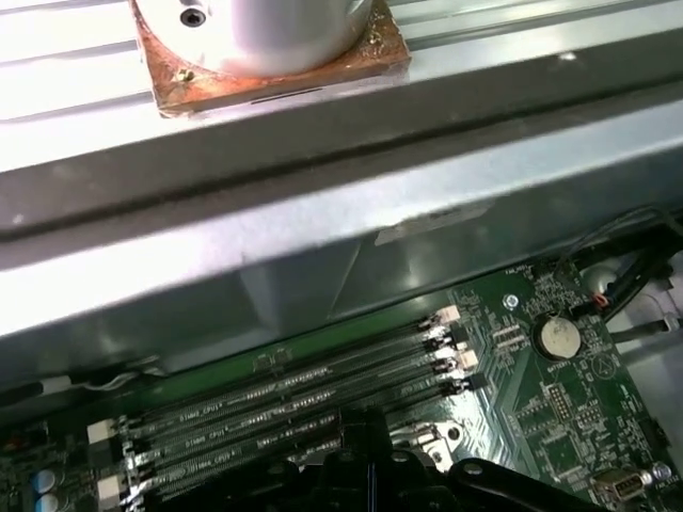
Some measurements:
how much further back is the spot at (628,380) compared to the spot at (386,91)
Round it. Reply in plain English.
The extra depth of the spot at (628,380) over the spot at (386,91) is 15 cm.

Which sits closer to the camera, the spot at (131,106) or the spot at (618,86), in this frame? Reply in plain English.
When the spot at (131,106) and the spot at (618,86) are compared by distance to the camera, the closer is the spot at (618,86).

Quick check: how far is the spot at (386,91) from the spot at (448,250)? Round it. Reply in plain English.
The 3D distance between the spot at (386,91) and the spot at (448,250) comes to 9 cm.

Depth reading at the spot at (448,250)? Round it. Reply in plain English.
The image puts the spot at (448,250) at a depth of 13 cm.

